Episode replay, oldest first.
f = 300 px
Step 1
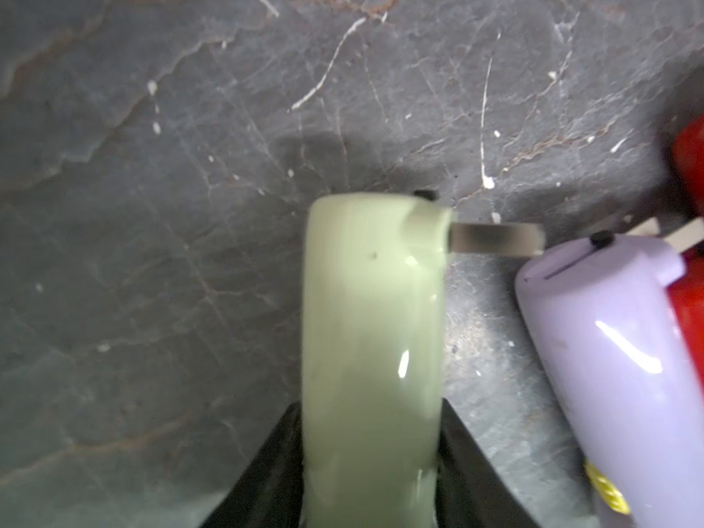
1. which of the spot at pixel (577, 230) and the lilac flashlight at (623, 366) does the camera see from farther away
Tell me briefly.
The farther one is the spot at pixel (577, 230).
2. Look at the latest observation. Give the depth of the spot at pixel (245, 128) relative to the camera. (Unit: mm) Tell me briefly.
That's 83 millimeters.
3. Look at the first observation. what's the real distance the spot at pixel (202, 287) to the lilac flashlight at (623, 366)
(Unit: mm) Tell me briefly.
Looks like 119 millimeters.
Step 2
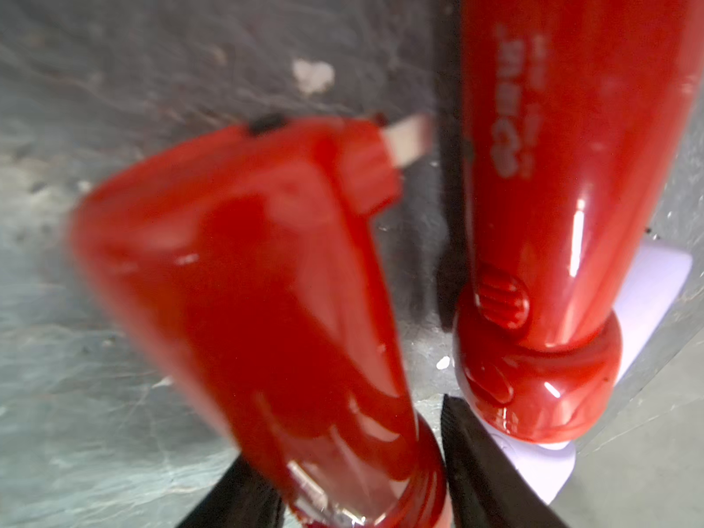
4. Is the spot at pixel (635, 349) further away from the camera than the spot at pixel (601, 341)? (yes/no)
Yes.
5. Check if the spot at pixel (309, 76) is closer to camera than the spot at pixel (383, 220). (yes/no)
Yes.
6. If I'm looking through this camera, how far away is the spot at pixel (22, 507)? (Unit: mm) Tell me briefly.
Looks like 77 millimeters.
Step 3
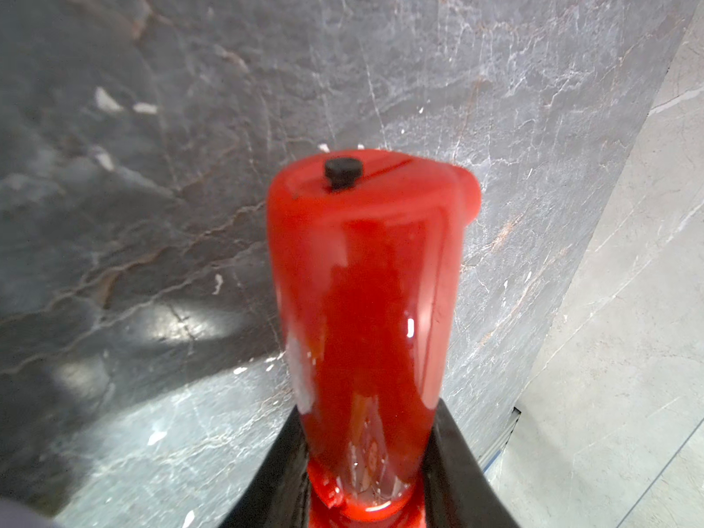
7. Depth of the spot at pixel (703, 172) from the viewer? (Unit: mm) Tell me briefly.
316 millimeters.
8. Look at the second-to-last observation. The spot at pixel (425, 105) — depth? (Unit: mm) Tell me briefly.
64 millimeters, roughly.
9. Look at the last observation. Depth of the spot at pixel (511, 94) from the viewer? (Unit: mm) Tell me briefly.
The depth is 126 millimeters.
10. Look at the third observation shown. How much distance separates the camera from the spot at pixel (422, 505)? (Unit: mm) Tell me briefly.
76 millimeters or so.
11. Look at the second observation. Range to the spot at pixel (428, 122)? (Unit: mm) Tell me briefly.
67 millimeters or so.
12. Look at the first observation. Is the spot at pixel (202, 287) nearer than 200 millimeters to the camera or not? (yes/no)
Yes.
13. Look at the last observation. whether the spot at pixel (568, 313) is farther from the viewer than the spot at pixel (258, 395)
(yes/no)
Yes.
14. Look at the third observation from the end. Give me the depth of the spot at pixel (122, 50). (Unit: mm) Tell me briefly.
Looks like 77 millimeters.
